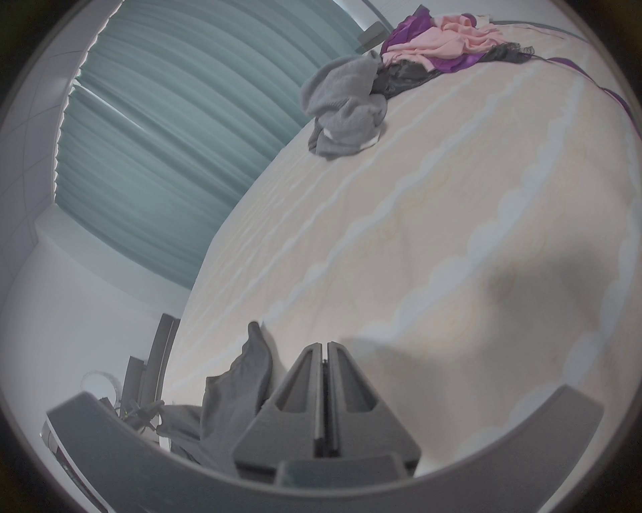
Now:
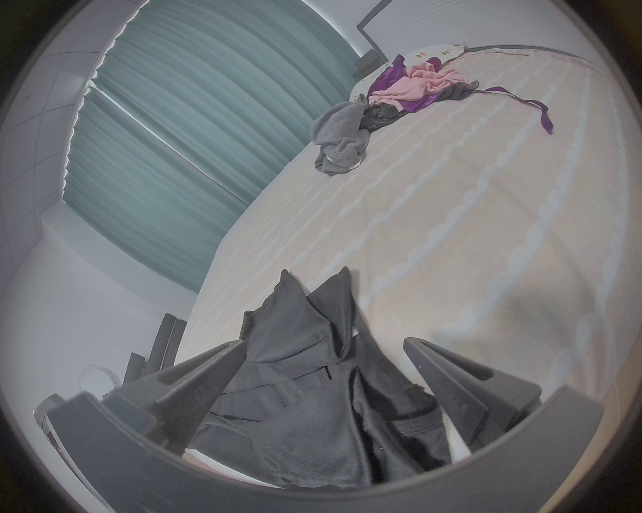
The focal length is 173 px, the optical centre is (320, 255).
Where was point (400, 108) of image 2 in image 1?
[430, 67]
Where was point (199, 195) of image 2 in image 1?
[190, 188]
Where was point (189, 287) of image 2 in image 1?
[185, 286]
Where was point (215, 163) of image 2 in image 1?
[204, 152]
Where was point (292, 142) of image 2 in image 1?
[288, 125]
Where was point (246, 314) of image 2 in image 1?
[208, 381]
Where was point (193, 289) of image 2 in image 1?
[191, 286]
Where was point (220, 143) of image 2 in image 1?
[209, 131]
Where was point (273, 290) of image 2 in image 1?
[239, 353]
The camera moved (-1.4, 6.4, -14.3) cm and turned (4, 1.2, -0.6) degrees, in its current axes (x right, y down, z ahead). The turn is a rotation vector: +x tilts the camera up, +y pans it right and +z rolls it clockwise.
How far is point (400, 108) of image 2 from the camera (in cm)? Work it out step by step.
Match in image 1: (430, 67)
Lens distortion: too large to triangulate
Depth ≈ 34.6 cm
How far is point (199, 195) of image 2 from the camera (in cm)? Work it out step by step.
Match in image 1: (190, 188)
Lens distortion: too large to triangulate
Depth ≈ 145.6 cm
